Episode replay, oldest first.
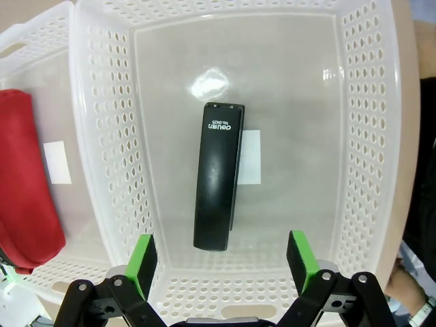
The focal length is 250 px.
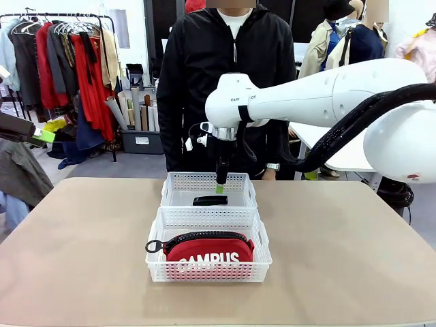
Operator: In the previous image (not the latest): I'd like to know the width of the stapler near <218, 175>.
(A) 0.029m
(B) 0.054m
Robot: A
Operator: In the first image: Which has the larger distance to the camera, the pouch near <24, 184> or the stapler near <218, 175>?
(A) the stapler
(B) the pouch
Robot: B
